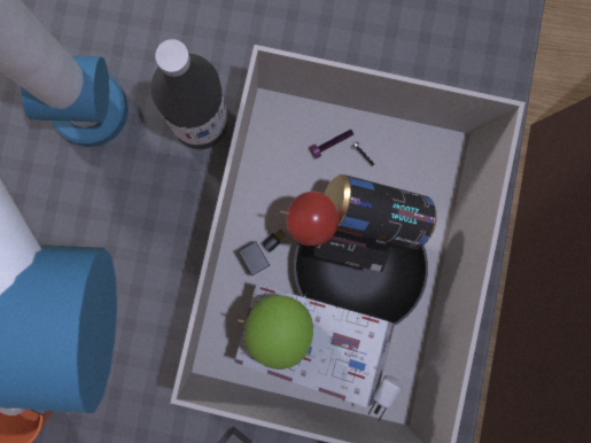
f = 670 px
How far is the can at x=382, y=211 beyond the bottle at x=188, y=95 as seen from the camera? (Unit: cm) Format: JSON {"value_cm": 10.2}
Please tell me whether the spot at x=296, y=132 or the box at x=333, y=351 is farther from the camera. Format: JSON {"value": "spot at x=296, y=132"}
How far is the spot at x=46, y=255 from where the picture was taken? (Unit: cm) Format: JSON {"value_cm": 29.6}
Quick one: depth of the block at x=254, y=258? (Unit: cm) Format: JSON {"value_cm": 84.4}
What's the straight distance from the block at x=254, y=258 over to the box at x=333, y=351? (Unit: cm) Format: JSON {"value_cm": 16.0}
Judging by depth only, is the spot at x=499, y=372 nearer to the viewer than the spot at x=292, y=193? Format: JSON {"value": false}
